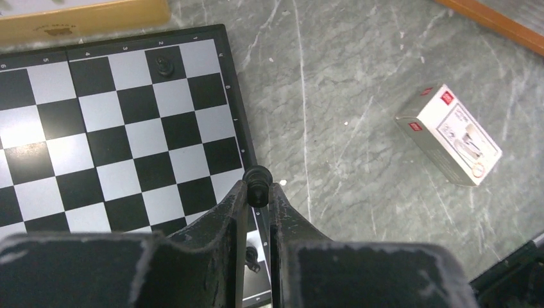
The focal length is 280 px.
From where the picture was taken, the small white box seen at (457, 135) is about 11.8 in away.
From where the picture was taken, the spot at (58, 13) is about 8.4 in away.
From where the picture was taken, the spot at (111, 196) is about 9.7 in away.
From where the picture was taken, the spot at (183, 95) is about 10.2 in away.
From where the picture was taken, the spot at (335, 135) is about 12.1 in away.
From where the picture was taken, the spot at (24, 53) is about 9.2 in away.
